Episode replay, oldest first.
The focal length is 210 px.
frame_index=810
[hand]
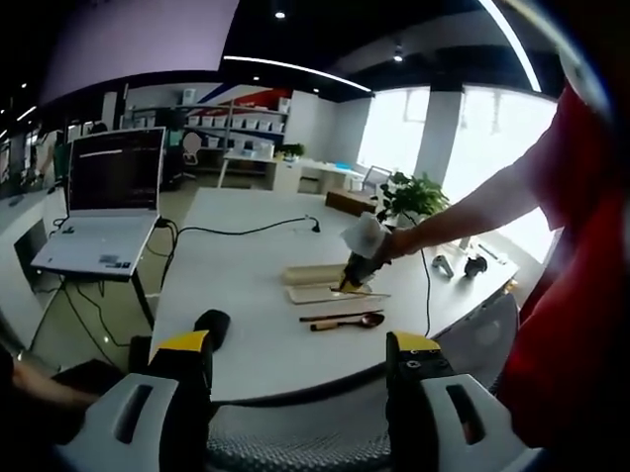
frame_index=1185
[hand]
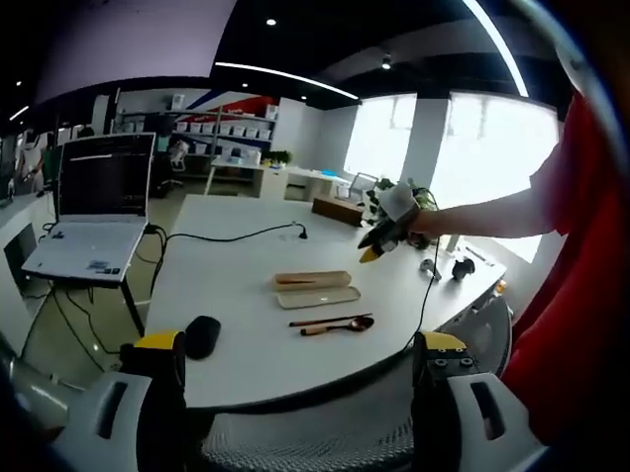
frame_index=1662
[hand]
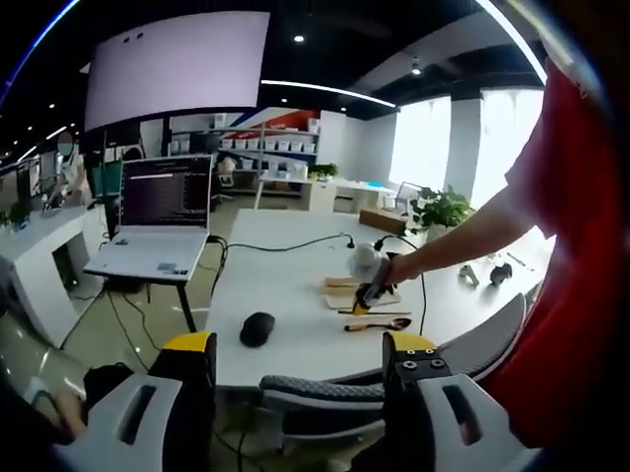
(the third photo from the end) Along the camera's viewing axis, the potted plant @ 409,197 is 113 cm out.
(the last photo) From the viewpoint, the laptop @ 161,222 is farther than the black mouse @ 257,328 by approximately 14 cm.
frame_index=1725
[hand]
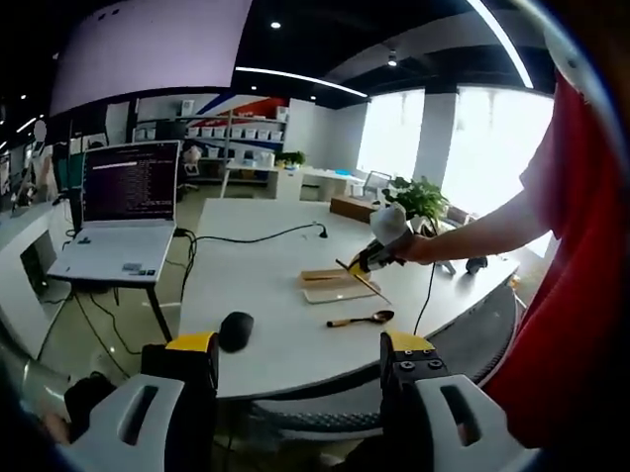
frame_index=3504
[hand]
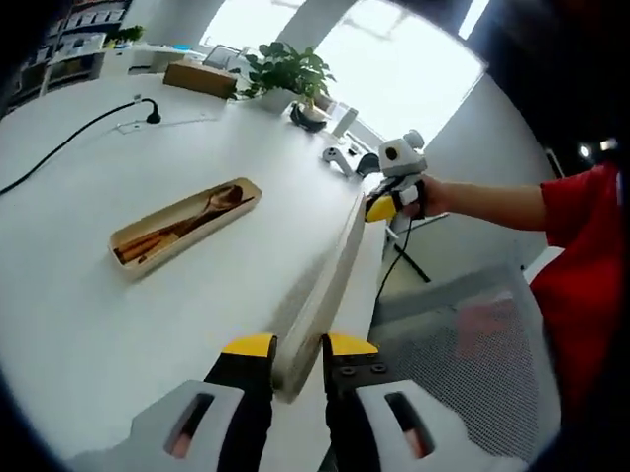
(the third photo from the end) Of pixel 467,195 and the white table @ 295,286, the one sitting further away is pixel 467,195.
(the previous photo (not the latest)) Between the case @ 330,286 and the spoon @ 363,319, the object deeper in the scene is the case.
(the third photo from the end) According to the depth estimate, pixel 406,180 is 383 cm from the camera.
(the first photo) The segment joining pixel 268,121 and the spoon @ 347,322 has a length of 571 cm.
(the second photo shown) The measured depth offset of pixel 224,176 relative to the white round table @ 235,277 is 418 cm.
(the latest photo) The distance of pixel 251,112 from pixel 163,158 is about 52 cm.
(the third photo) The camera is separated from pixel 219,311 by 46 cm.
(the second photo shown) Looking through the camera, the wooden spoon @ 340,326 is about 45 cm away.
